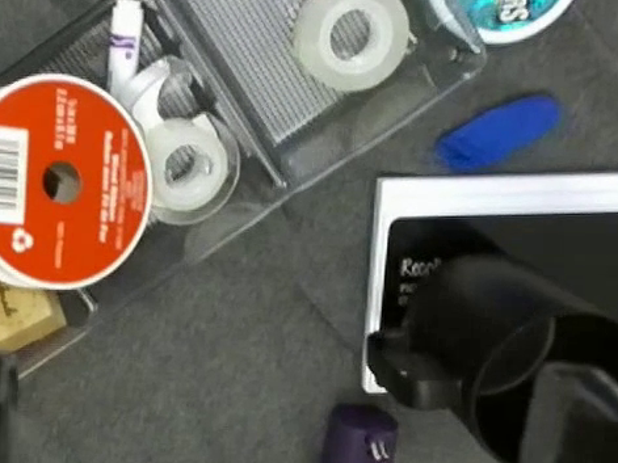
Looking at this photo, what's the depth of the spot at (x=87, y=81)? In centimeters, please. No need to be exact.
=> 49 cm
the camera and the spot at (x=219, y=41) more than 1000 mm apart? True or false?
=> False
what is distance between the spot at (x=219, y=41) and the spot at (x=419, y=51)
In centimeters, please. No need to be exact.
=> 10 cm
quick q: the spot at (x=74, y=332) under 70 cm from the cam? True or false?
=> True
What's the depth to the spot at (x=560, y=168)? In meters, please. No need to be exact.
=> 0.58 m
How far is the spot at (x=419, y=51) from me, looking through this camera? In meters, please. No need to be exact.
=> 0.53 m
